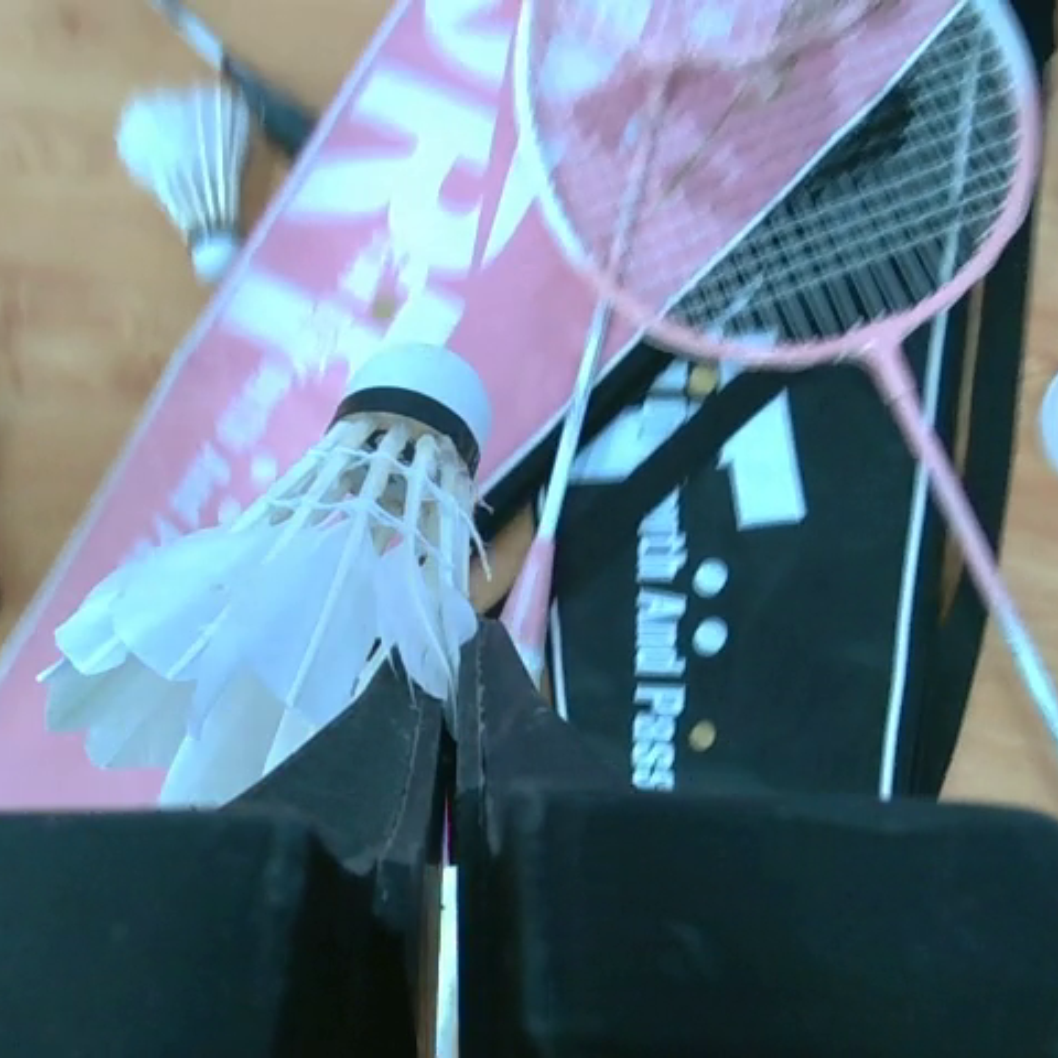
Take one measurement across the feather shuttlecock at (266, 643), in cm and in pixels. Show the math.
Real size ≈ 7.0 cm
Opposite edges: (117, 766), (474, 473)
Size in pixels = √((474 − 117)² + (766 − 473)²) = 462 px
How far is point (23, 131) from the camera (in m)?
0.516
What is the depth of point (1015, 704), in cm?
36.2
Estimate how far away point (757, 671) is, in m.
0.366
